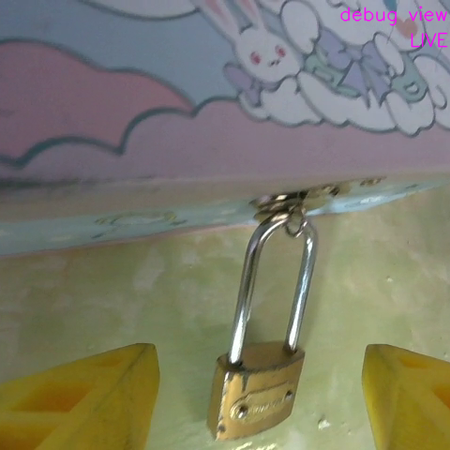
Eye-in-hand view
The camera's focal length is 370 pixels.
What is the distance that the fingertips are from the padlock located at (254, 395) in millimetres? 27
